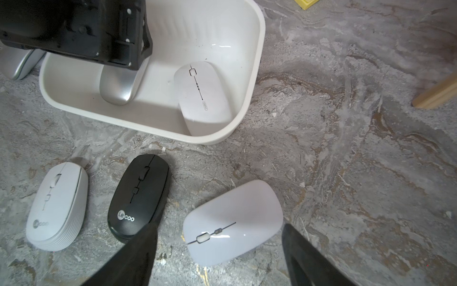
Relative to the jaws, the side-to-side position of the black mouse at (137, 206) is 9 cm left.
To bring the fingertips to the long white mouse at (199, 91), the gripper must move 3 cm left, 5 cm up and 14 cm forward.
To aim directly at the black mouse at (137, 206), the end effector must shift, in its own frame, down.
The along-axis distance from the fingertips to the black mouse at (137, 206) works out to 6 cm.
